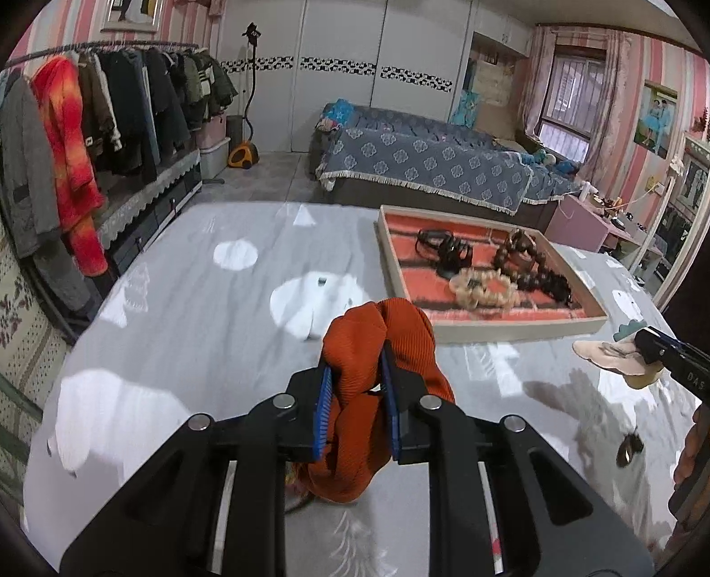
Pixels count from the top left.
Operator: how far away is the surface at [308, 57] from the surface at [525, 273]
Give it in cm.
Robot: Just about 338.2 centimetres.
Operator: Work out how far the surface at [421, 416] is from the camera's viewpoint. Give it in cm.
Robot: It's roughly 7.0 centimetres from the lens.
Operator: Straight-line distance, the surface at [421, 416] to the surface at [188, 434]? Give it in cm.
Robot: ~6.4 centimetres
